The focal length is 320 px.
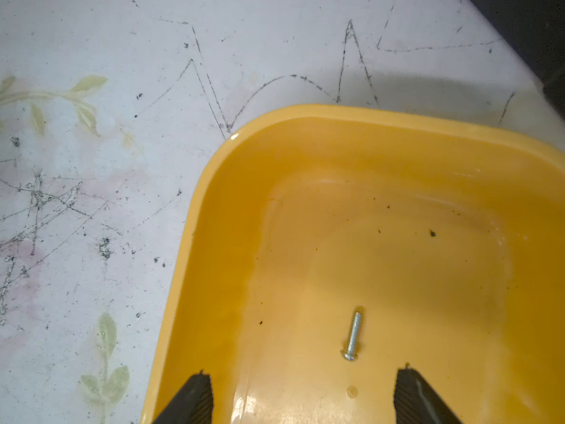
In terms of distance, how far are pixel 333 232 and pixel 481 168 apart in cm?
8.2

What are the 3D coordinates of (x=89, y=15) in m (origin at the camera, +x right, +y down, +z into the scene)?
(-0.144, -0.138, 0.248)

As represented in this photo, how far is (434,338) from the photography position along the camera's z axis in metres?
0.168

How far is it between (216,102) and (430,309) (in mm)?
175

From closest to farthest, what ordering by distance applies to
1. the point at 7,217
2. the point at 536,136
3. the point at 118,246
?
1. the point at 536,136
2. the point at 118,246
3. the point at 7,217

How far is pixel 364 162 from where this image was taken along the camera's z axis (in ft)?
0.541

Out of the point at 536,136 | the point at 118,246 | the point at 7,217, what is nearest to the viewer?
the point at 536,136

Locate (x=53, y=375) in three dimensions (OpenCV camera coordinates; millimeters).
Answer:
(-151, 101, 224)

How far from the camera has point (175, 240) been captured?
0.213 m

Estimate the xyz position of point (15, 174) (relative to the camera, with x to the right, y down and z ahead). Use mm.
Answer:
(-197, -26, 249)

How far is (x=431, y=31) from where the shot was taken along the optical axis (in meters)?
0.187

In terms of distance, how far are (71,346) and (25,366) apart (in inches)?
1.48

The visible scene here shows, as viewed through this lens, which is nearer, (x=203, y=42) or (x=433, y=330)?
(x=433, y=330)

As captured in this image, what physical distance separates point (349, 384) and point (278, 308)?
54mm

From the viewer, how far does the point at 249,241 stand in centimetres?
18.7

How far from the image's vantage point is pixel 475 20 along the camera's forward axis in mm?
181

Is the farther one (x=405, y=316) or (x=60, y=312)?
(x=60, y=312)

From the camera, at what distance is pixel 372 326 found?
176 mm

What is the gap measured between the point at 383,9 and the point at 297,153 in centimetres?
11.1

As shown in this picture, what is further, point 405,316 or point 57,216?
point 57,216

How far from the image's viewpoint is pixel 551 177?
0.112 m

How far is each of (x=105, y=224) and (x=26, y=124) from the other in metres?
0.103

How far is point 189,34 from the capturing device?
8.91 inches
